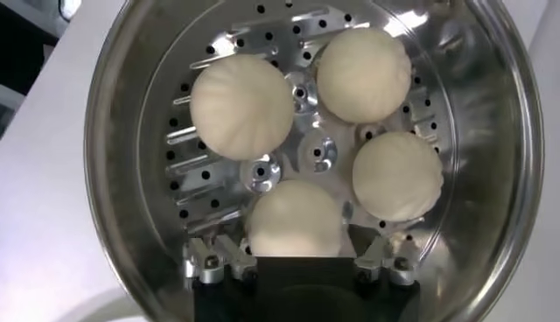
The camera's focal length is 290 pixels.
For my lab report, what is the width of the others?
roughly 0.069 meters
